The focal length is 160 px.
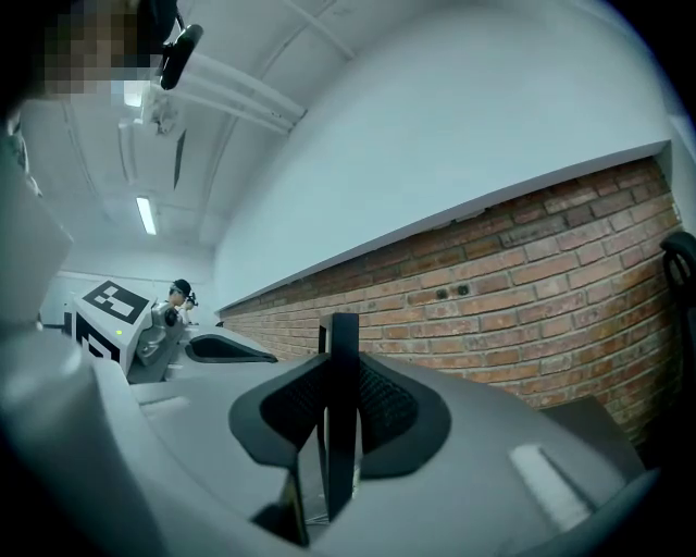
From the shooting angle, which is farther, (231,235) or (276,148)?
(231,235)

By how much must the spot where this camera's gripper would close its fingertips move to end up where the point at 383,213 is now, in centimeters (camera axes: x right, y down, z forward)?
(13.6, -24.8, 42.0)

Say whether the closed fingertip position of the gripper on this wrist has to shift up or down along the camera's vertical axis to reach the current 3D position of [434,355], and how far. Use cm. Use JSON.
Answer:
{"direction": "down", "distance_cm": 23.6}

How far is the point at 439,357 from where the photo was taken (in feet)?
1.572

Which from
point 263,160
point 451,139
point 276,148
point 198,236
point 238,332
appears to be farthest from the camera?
point 198,236

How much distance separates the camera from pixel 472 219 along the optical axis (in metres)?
0.447

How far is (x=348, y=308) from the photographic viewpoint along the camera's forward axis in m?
0.767

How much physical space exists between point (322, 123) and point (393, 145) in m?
0.666

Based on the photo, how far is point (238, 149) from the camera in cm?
146.5

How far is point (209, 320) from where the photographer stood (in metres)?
3.117

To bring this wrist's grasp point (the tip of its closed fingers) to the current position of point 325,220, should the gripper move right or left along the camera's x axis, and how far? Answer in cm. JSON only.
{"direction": "left", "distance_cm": 7.9}

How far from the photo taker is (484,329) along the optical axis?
15.79 inches

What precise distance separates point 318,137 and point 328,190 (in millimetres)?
471

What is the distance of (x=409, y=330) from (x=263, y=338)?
1.381 metres

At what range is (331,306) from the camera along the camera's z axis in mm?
844

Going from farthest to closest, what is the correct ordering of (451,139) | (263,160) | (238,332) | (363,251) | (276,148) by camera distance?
(238,332) > (263,160) > (276,148) > (363,251) > (451,139)

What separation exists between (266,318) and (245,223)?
3.556 feet

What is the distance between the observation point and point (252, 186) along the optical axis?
1636 mm

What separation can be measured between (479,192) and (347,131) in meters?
0.692

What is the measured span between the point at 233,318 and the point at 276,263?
6.694 feet

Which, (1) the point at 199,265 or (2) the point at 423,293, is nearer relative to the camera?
(2) the point at 423,293

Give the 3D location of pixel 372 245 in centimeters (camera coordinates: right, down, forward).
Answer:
(10.3, -9.9, 60.1)

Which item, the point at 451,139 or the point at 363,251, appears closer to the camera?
the point at 451,139

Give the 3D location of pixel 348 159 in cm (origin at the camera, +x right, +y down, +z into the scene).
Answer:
(1.7, -50.4, 65.3)

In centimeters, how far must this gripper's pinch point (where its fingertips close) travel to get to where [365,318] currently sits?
61.9

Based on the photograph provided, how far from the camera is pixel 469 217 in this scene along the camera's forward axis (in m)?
0.450

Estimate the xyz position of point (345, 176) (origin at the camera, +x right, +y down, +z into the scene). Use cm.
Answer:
(0.2, -41.6, 65.9)
